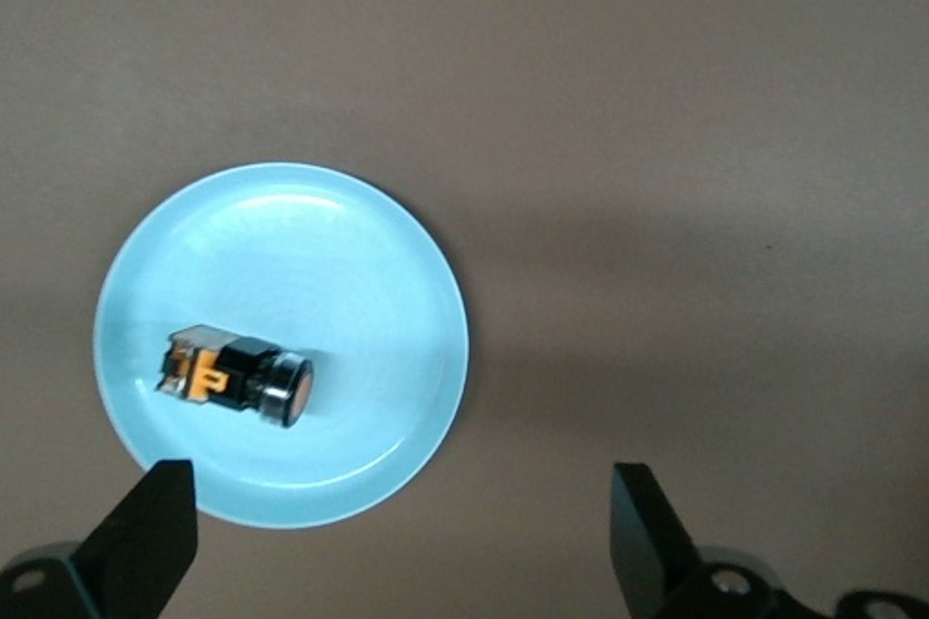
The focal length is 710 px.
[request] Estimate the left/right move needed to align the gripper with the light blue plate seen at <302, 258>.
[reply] 6.4 centimetres left
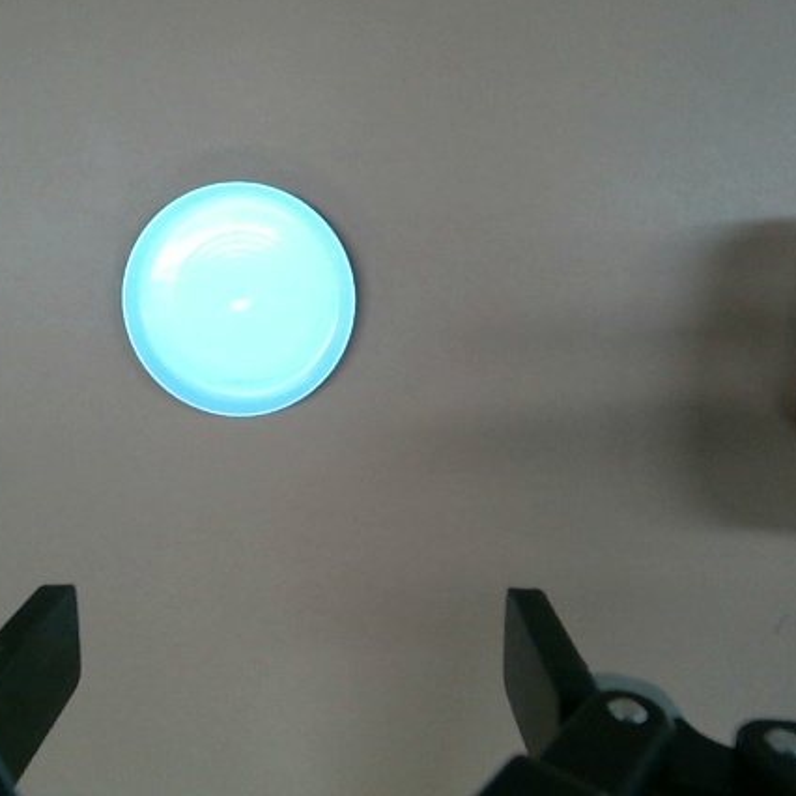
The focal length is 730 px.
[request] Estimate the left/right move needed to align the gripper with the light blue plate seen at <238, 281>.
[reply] 7.0 centimetres left
